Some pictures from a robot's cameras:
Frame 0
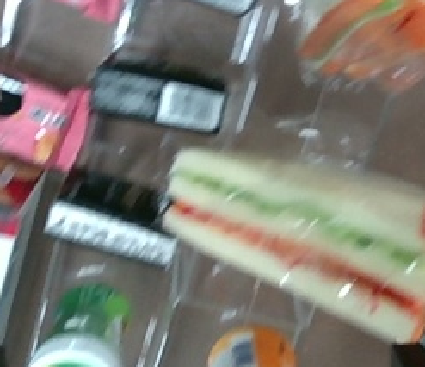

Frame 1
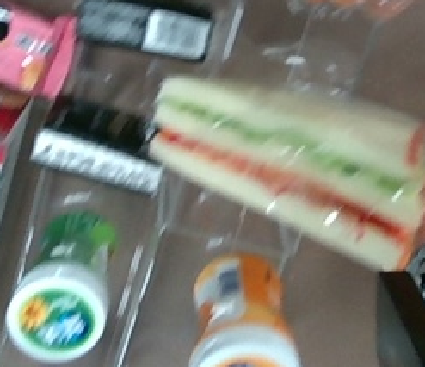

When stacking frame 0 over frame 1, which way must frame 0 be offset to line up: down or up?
up
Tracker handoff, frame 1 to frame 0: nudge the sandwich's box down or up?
down
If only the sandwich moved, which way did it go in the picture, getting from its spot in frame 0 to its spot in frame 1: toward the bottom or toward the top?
toward the top
